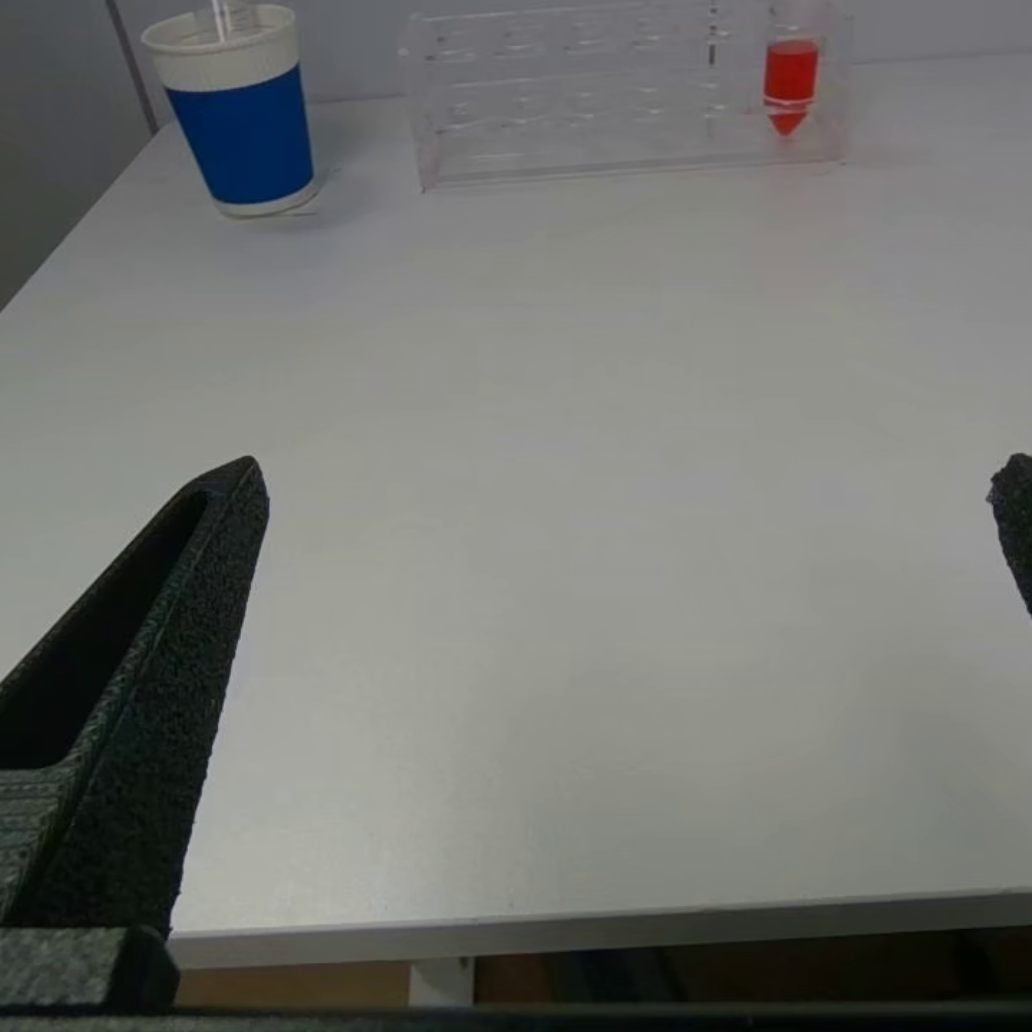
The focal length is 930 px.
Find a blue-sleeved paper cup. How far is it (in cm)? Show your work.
Pixel: (230, 76)
Opposite edges: (180, 120), (304, 104)
Span in the image = √((304 − 180)² + (120 − 104)²) = 125 px
Actual span ≈ 6.4 cm
Depth = focal length × actual span ÷ span in the image = 930 × 6.4 ÷ 125 = 47.6 cm
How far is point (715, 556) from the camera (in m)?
0.295
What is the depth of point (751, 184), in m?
0.507
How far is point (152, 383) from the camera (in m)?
0.394
